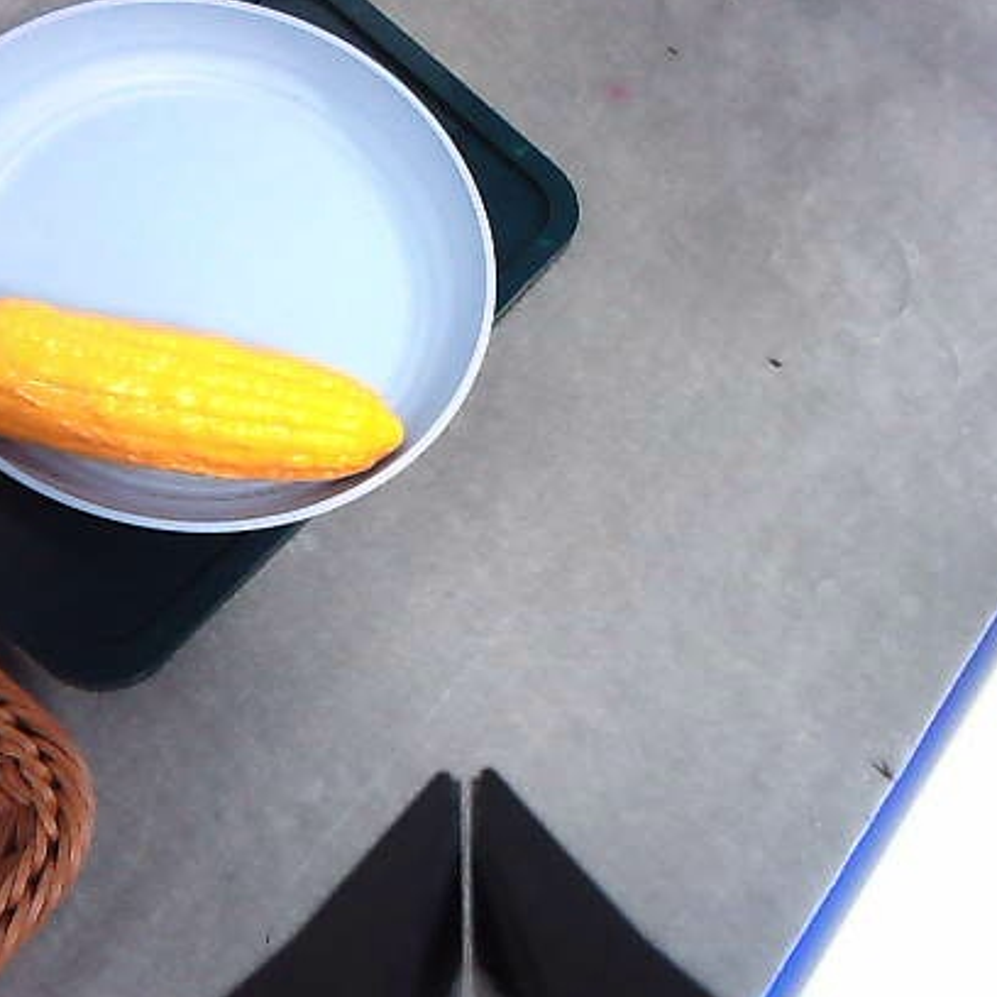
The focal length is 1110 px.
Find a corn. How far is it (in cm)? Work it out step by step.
Location: (125, 392)
Edges: (160, 467), (185, 330)
Size in the image = sqrt((185 - 160)^2 + (467 - 330)^2) = 139 px
Physical size: about 4.6 cm
Distance = focal length * physical size / size in the image = 1110 * 4.6 / 139 = 36.7 cm
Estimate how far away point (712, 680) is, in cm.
40.5
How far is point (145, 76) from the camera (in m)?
0.42
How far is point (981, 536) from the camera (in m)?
0.45
